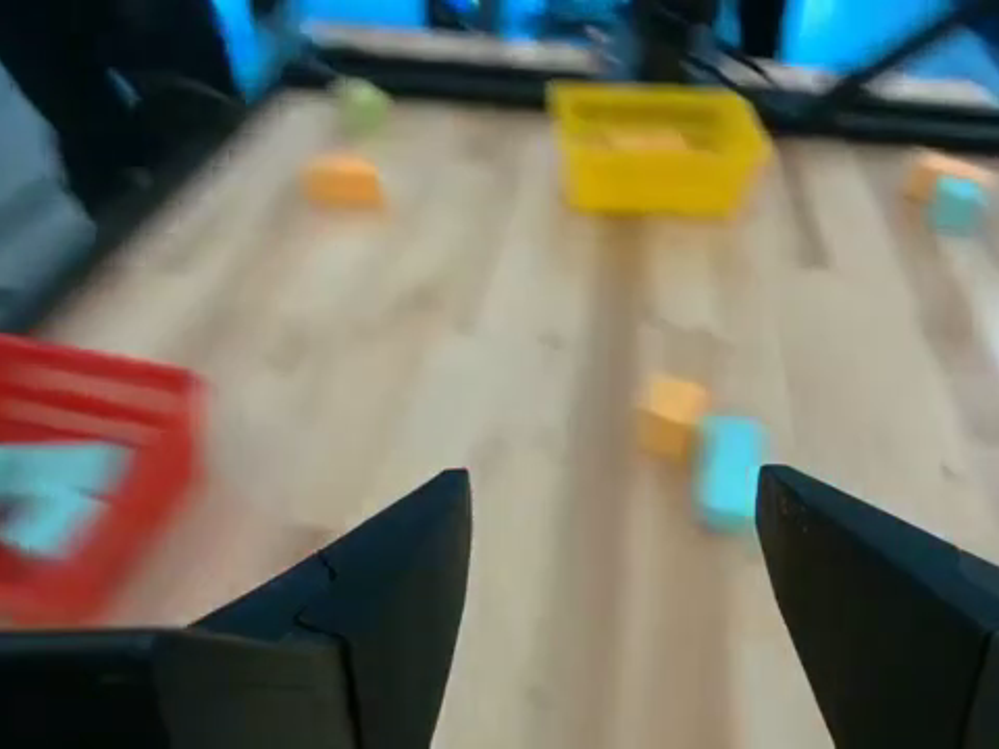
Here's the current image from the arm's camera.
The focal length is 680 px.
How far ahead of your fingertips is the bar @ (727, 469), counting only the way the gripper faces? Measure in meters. Roughly 0.199 meters ahead of the tips.
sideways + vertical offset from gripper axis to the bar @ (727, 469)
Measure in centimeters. Shift 7.5 centimeters right and 9.7 centimeters down.
